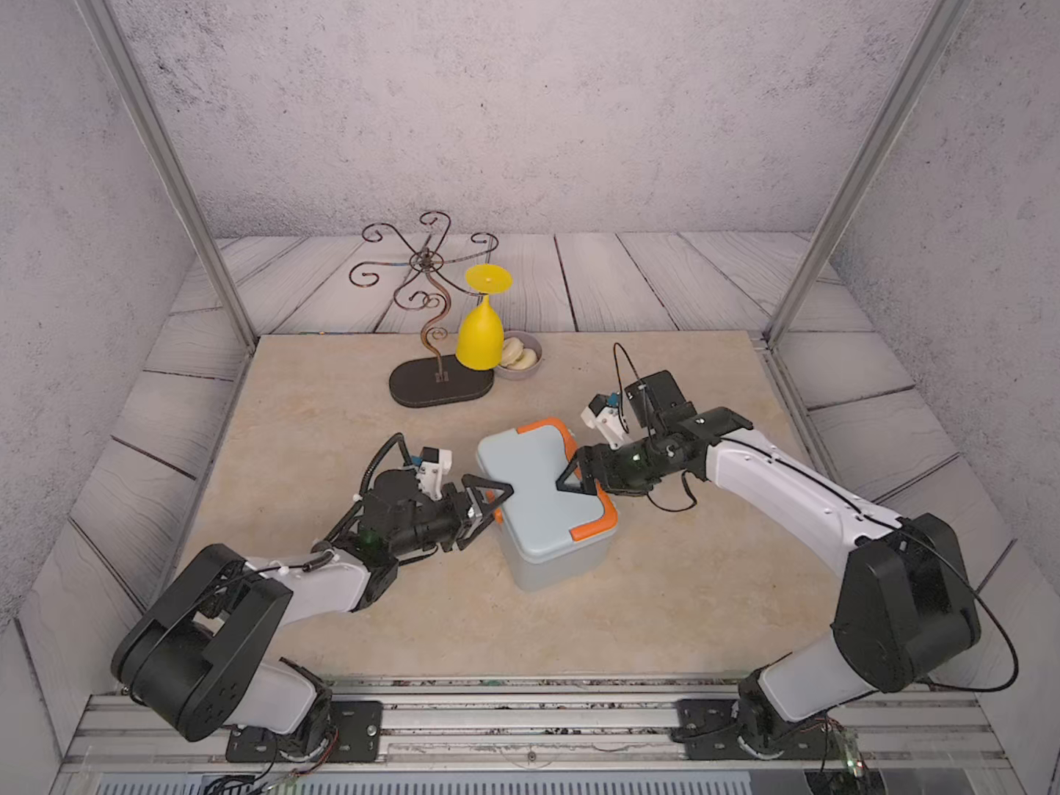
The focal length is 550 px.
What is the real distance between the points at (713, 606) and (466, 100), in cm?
88.9
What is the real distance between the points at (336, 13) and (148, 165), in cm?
40.3
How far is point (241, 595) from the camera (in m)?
0.496
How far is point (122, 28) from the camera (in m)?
0.804
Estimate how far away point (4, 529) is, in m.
0.630
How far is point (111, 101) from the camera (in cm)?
82.4
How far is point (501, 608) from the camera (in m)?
0.857
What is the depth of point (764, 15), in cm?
80.1
